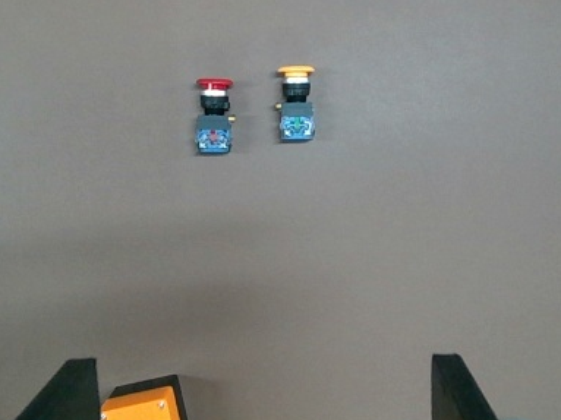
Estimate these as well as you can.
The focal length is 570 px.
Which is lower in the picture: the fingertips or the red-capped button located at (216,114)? the fingertips
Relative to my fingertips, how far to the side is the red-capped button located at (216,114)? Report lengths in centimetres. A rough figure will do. 7 cm to the left
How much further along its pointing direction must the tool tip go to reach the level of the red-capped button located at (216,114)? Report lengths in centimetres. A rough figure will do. 44 cm
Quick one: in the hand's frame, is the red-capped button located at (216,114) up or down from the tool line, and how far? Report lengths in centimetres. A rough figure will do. 6 cm up
